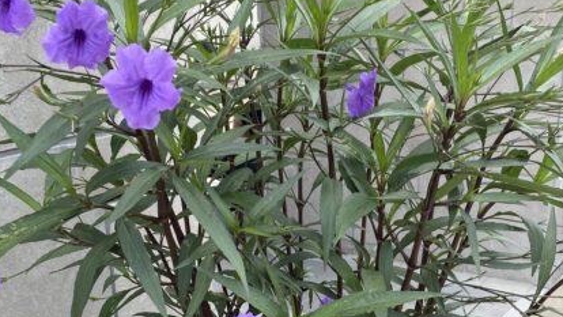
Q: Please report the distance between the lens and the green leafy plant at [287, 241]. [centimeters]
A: 160.7 centimeters
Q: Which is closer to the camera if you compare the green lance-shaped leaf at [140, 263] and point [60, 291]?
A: the green lance-shaped leaf at [140, 263]
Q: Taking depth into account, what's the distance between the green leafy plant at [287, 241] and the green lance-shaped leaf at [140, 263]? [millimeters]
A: 303 millimeters
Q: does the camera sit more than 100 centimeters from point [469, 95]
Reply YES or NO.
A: YES
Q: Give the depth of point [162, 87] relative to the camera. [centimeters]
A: 116.1 centimeters
